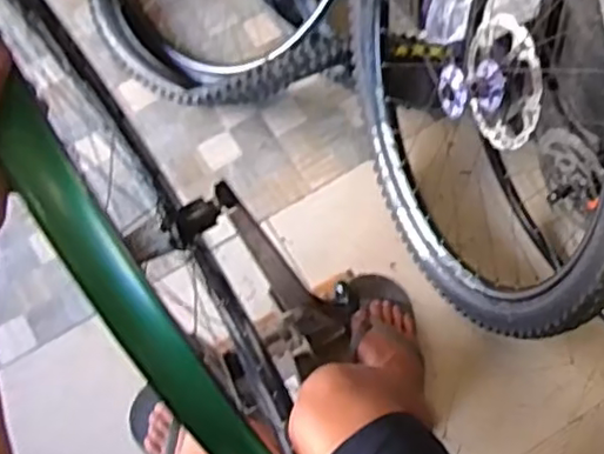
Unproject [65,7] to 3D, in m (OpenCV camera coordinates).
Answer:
(-0.448, -0.422, 1.614)

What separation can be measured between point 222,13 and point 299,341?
0.736m

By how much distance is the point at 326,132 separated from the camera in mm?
1381

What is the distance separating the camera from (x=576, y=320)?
0.810m

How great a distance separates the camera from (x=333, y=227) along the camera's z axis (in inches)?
51.32

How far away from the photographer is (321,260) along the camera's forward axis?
4.237 ft

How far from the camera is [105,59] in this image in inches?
59.01

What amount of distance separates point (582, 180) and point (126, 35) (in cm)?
93.9

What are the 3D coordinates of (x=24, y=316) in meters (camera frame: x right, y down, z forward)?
(-0.454, 0.162, 1.301)

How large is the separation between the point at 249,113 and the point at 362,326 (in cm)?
50.2

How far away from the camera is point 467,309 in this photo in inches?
41.28

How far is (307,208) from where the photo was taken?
1.323 metres

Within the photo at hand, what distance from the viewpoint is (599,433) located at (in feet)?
3.428

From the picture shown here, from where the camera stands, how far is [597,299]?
30.08 inches

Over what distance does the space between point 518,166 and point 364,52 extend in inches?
12.98

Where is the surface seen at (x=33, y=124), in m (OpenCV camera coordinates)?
(-0.145, -0.054, 0.450)
